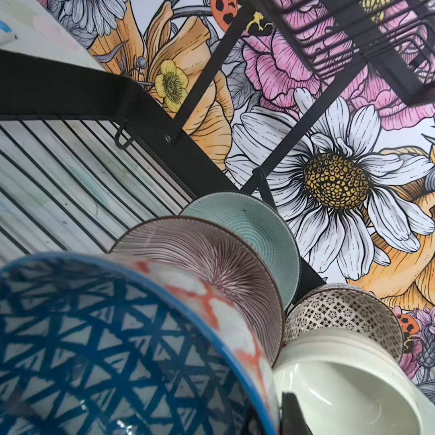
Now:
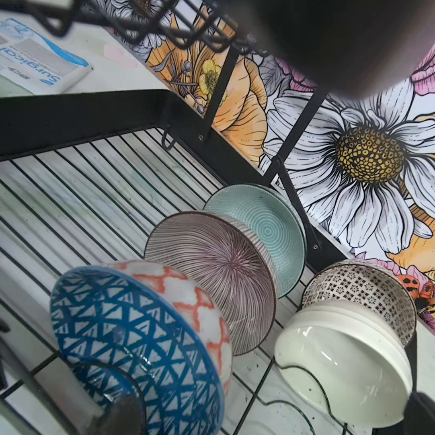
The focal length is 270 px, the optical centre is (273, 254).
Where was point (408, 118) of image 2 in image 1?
[374, 150]
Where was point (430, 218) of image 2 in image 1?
[389, 246]
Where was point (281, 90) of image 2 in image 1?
[250, 105]
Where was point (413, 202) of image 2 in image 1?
[374, 230]
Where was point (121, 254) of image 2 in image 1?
hidden
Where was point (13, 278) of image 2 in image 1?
out of view
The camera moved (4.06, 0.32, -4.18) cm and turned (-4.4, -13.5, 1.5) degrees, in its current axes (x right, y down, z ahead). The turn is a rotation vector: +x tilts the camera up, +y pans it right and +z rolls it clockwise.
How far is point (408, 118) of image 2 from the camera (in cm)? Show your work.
In image 1: (374, 150)
Lens distortion: small, but non-square pixels can throw off triangulation
Estimated depth ~ 37.9 cm
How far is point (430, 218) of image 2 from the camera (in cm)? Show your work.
In image 1: (389, 246)
Lens distortion: small
Corrected for the turn = (389, 246) rotated by (4.4, 13.5, -1.5) degrees = (475, 218)
Disparity in x = 475 - 430 = 45 px
Pixels from centre = 475 - 273 = 202 px
Depth = (focal length * move right - pixels from centre * move ahead) / disparity = (270 * 4.06 - 202 * (-4.18)) / 45 = (1096.2 - (-844.36)) / 45 = 1940.56 / 45 = 43.1 cm
